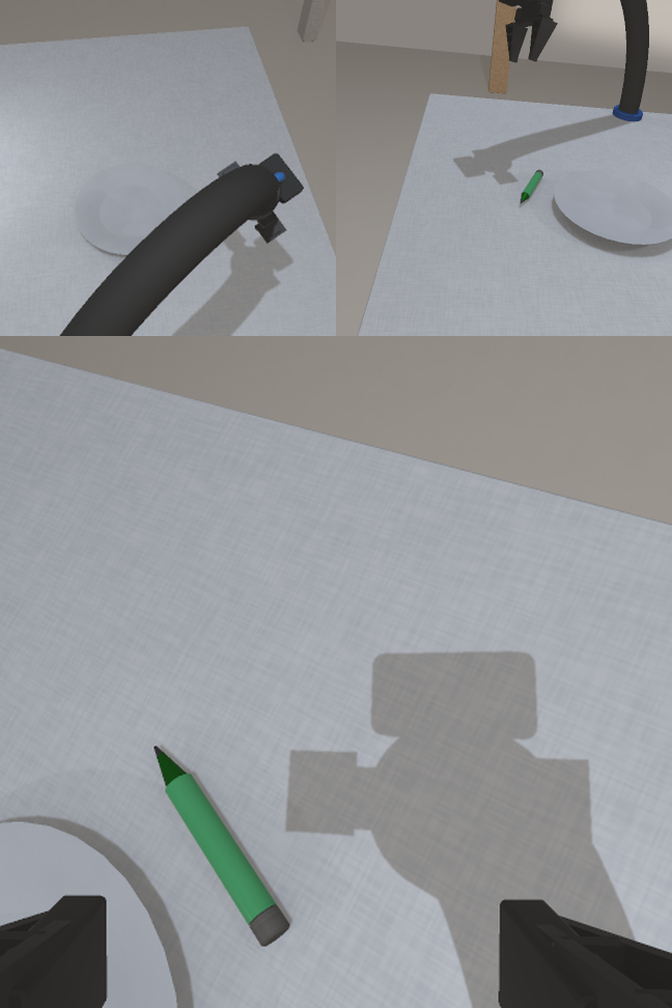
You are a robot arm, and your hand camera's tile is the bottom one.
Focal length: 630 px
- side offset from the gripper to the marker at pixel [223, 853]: 4.3 cm left
